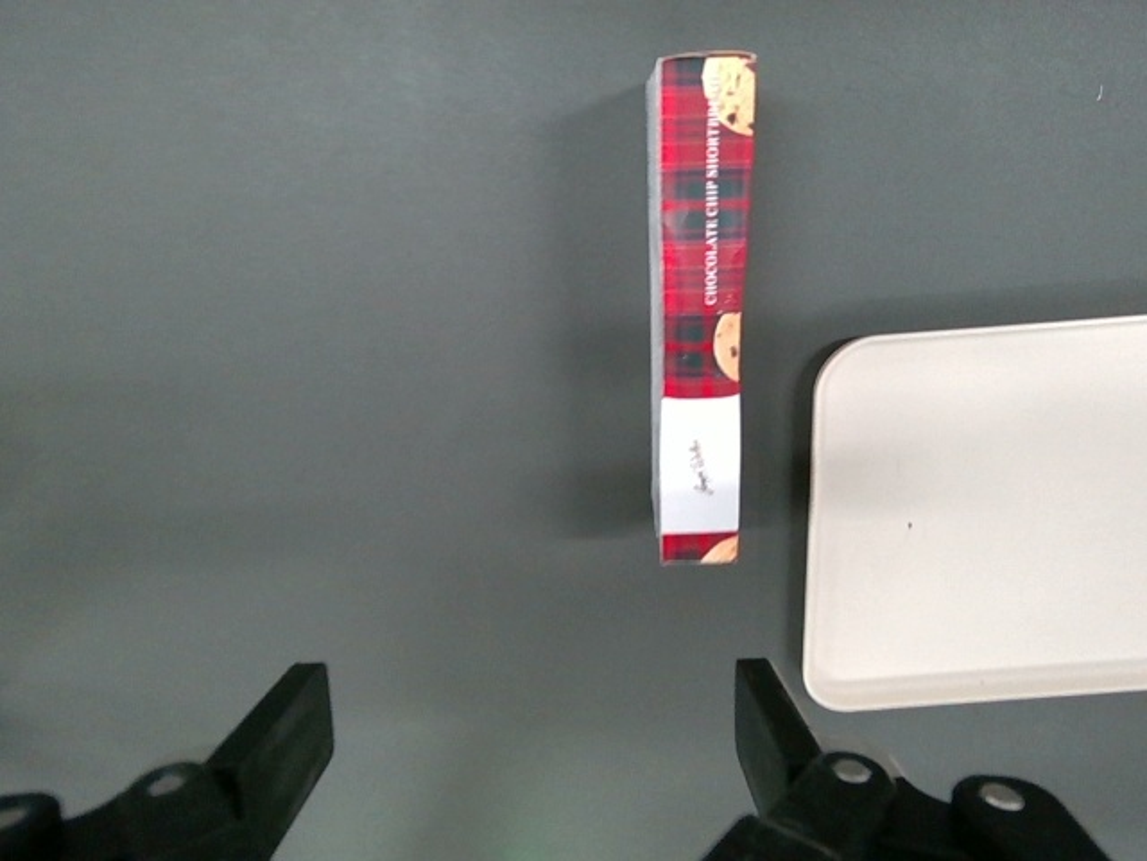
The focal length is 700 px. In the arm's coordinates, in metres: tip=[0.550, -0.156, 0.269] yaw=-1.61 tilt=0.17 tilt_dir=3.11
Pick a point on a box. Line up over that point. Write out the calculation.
Box: pixel (703, 94)
Where the gripper would land: (554, 385)
Gap right in the image ≈ 0.065 m
Gap up in the image ≈ 0.143 m
Image right, in the arm's axes = (cos(yaw), sin(yaw)) = (cos(-1.61), sin(-1.61)) = (-0.039, -0.999)
Image up, in the arm's axes = (-sin(yaw), cos(yaw)) = (0.999, -0.039)
Move = gap right × image right + gap up × image up = 0.065 × (-0.039, -0.999) + 0.143 × (0.999, -0.039) = (0.140, -0.071) m
New position = tip + move = (0.550, -0.156) + (0.140, -0.071) = (0.690, -0.227) m
Distance to move = √(0.140² + (-0.071)²) = 0.157 m
Lined up before moving (within 0.02 m)? 0.157 ≥ 0.02, so no
